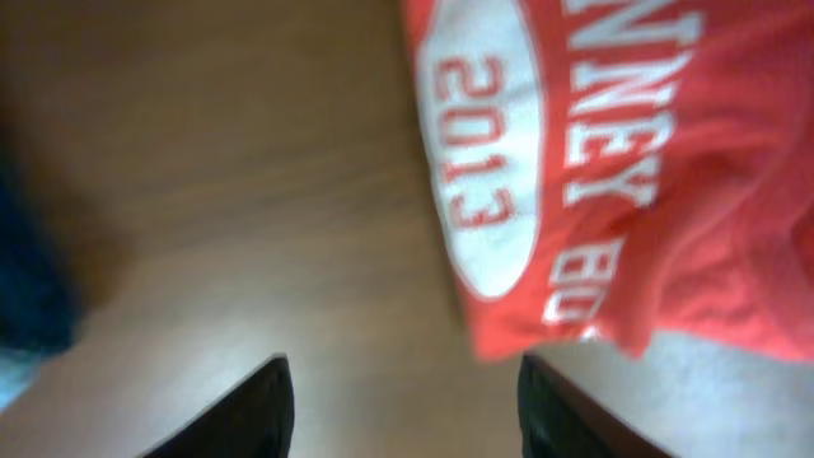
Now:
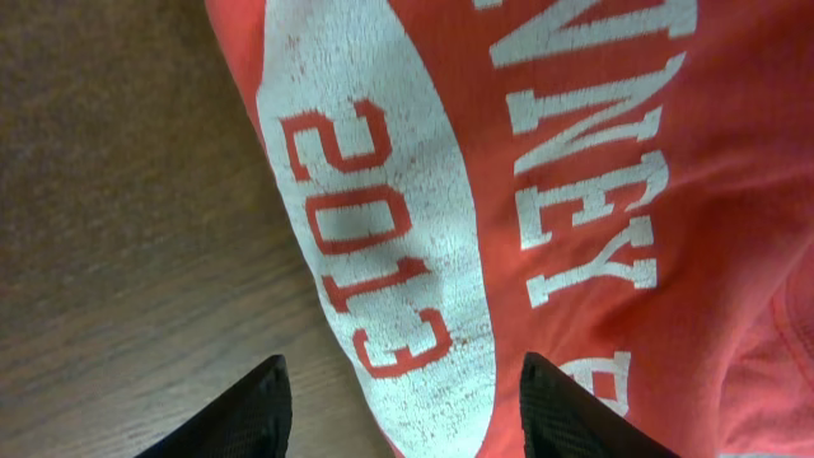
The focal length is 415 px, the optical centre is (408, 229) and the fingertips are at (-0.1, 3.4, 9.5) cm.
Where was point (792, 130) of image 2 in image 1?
[767, 112]
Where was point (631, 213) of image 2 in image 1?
[642, 152]
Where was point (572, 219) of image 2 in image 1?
[601, 149]
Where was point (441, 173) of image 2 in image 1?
[528, 106]
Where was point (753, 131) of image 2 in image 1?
[735, 108]
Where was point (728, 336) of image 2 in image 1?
[686, 238]
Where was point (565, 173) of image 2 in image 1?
[604, 118]
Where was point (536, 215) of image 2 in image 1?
[579, 142]
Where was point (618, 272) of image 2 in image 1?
[626, 191]
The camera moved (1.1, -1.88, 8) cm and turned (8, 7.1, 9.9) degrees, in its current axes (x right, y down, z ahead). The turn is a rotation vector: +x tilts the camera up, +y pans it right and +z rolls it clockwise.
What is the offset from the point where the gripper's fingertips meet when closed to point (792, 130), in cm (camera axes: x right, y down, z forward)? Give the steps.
In image 1: (767, 112)
Lens distortion: small
Corrected for the turn = (767, 112) rotated by (-8, -7.1, -9.9) degrees = (658, 132)
Parallax in x = 658 - 792 = -134 px
Pixels from centre = 658 - 408 = 250 px
Depth = (focal length * move right - pixels from centre * move ahead) / parallax = (415 * 1.1 - 250 * 8) / (-134) = (456.5 - 2000) / (-134) = -1543.5 / (-134) = 11.5 cm
Right of the camera ~ 10.8 cm
Down from the camera ~ -2.8 cm
Offset = (right, down, depth) - fingertips = (10.8, -2.8, 11.5) - (-0.1, 3.4, 9.5) = (10.9, -6.2, 2.0) cm
Between the fingers? no
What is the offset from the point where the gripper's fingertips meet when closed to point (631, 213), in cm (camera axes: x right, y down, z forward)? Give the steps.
In image 1: (642, 152)
Lens distortion: small
Corrected for the turn = (642, 152) rotated by (-8, -7.1, -9.9) degrees = (564, 182)
Parallax in x = 564 - 631 = -67 px
Pixels from centre = 564 - 408 = 156 px
Depth = (focal length * move right - pixels from centre * move ahead) / parallax = (415 * 1.1 - 156 * 8) / (-67) = (456.5 - 1248) / (-67) = -791.5 / (-67) = 11.8 cm
Right of the camera = (x - centre x) * depth / focal length = (631 - 408) * 11.8 / 415 = 6.3 cm
Down from the camera = (y - centre y) * depth / focal length = (213 - 229) * 11.8 / 415 = -0.5 cm
Offset = (right, down, depth) - fingertips = (6.3, -0.5, 11.8) - (-0.1, 3.4, 9.5) = (6.4, -3.9, 2.3) cm
Between the fingers? no
